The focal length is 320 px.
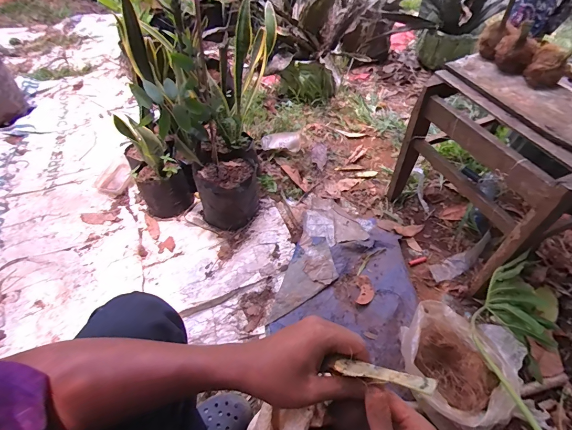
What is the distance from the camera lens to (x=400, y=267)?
0.961 metres

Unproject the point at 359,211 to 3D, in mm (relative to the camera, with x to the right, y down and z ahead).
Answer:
(264, -12, 1163)

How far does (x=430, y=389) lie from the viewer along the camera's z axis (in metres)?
0.269

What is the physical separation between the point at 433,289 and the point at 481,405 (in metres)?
0.354

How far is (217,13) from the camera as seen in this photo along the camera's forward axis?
230.6 cm

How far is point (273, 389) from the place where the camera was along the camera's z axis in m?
0.309

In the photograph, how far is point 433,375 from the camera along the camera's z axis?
676 millimetres

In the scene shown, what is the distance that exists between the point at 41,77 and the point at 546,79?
8.848 ft

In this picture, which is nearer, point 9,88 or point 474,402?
point 474,402

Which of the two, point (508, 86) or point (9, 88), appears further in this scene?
point (9, 88)

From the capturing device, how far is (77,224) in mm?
1178

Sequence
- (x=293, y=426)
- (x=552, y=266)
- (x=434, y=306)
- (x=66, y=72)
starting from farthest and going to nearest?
(x=66, y=72) > (x=552, y=266) > (x=434, y=306) > (x=293, y=426)

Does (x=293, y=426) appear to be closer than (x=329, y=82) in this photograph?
Yes

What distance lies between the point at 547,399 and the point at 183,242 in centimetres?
105.0

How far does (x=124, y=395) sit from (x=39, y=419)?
6.9cm

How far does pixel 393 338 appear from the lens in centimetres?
83.1

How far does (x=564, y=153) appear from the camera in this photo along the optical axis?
24.73 inches

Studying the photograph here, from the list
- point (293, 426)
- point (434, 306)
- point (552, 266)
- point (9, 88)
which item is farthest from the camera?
point (9, 88)

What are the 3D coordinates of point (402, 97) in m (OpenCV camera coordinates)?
(0.601, -0.606, 1.677)

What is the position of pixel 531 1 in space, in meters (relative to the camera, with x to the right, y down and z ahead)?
(0.636, -0.551, 0.839)

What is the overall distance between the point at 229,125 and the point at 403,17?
119.7 centimetres

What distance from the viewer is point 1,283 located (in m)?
1.026

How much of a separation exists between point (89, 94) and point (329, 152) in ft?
5.303
